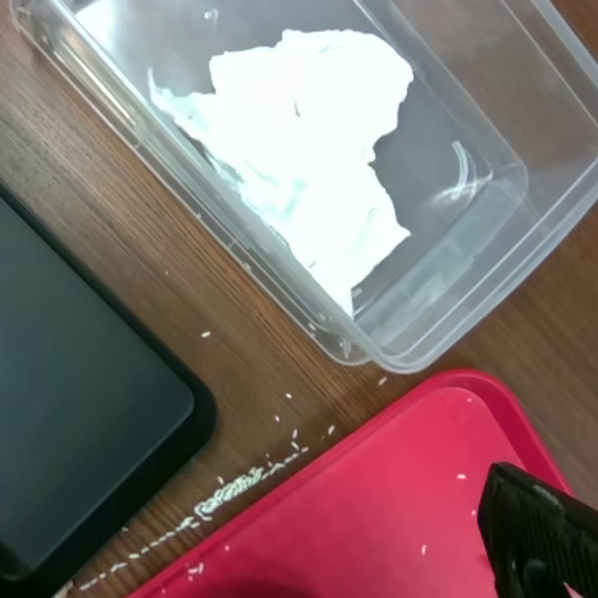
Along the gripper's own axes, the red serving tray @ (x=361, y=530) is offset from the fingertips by 9 cm to the right, 23 cm down and 19 cm forward.
